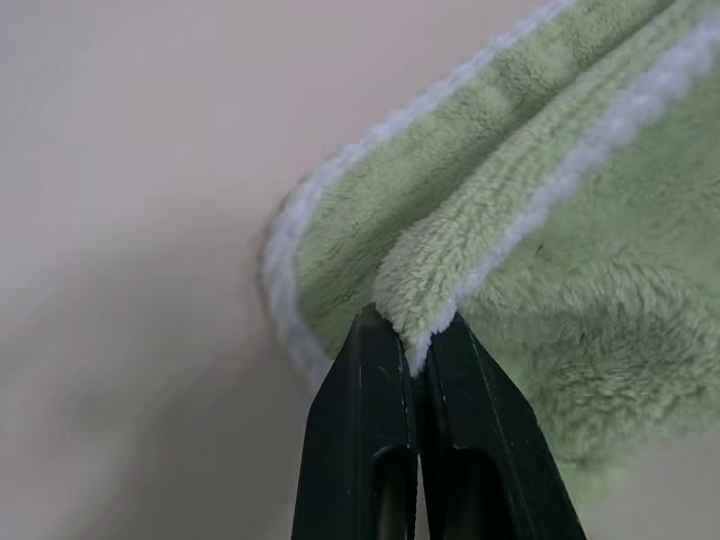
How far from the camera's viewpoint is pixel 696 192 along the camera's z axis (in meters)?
0.10

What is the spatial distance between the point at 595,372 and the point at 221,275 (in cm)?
10.0

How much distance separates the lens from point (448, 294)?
7.4 centimetres

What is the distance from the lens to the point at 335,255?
121mm

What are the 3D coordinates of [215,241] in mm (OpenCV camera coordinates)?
(-44, -9, 136)

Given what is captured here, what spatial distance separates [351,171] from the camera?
13.3 centimetres

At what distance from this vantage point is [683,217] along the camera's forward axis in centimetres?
9.6

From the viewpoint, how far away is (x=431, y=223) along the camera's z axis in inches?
3.24

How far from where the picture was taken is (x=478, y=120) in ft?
0.42

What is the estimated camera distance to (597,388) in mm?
87

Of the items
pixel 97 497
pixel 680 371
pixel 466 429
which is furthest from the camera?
pixel 97 497

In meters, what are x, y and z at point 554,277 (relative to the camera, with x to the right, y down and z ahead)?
(0.038, 0.001, 0.086)

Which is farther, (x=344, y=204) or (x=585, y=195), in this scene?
(x=344, y=204)

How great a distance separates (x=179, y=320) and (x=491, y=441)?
0.324 feet

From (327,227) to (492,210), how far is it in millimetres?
53

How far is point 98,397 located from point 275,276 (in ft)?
0.20

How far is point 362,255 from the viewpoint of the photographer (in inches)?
4.65

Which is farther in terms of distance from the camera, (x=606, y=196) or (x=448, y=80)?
(x=448, y=80)

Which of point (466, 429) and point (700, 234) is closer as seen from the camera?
point (466, 429)

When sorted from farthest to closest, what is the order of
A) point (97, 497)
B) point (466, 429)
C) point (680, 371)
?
point (97, 497) > point (680, 371) > point (466, 429)

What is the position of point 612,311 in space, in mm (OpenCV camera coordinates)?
(49, 8, 86)

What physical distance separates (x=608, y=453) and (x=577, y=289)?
33 mm
